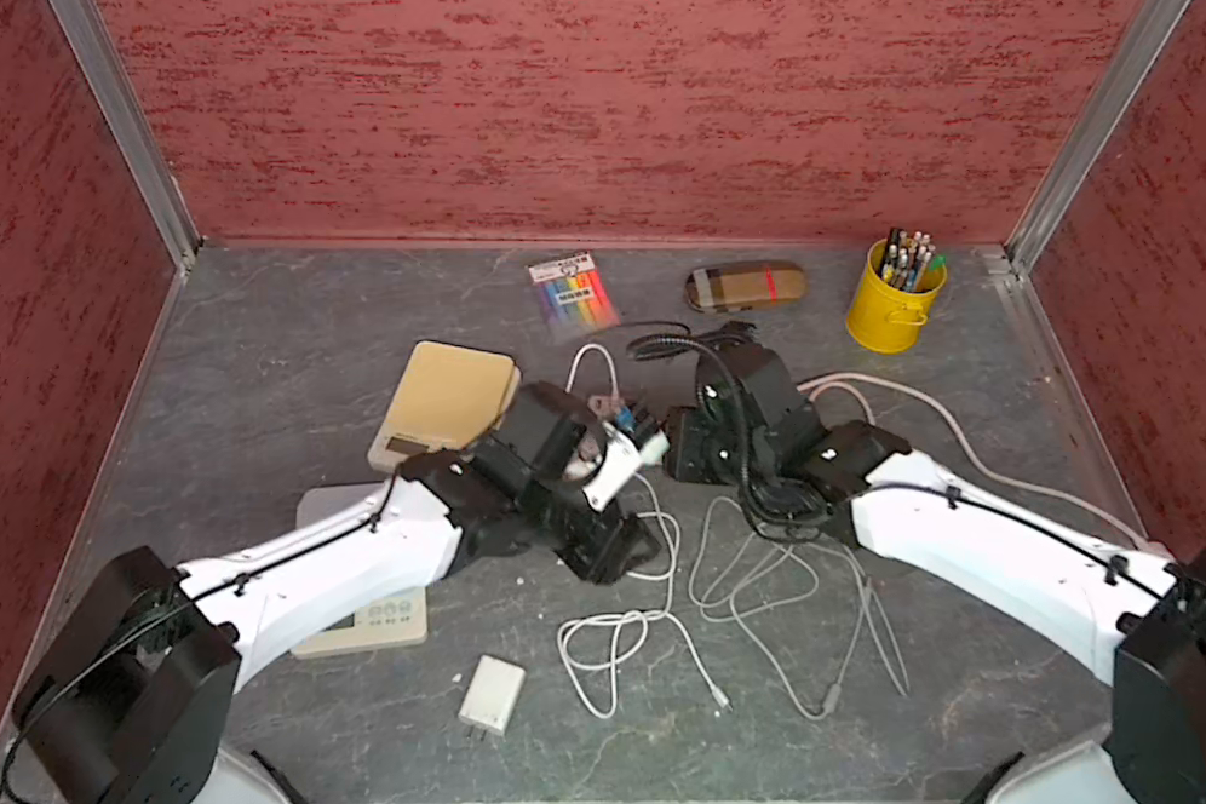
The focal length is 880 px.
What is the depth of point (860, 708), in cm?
84.6
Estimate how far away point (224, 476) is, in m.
1.004
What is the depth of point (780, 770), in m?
0.812
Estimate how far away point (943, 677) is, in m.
0.861
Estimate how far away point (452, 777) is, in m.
0.806
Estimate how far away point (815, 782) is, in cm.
80.3
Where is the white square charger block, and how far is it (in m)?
(494, 688), 0.837 m
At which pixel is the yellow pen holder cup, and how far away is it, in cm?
(897, 282), 102.1 cm
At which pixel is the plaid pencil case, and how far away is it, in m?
(763, 283), 1.145 m
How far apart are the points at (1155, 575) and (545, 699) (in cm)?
55.5
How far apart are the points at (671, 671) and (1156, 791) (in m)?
0.461
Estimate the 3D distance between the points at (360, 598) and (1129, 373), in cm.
96.4
